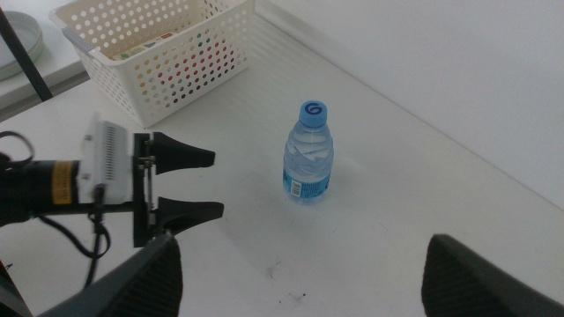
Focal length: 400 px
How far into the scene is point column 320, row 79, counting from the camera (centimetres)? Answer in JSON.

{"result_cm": 72.8}

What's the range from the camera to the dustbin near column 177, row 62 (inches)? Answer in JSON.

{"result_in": 23.5}

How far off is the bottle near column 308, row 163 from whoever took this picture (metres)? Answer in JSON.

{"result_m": 0.491}

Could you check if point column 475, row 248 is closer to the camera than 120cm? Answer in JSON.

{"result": true}

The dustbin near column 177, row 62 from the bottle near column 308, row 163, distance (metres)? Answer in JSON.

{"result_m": 0.263}

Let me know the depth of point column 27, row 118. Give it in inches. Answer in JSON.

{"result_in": 25.6}

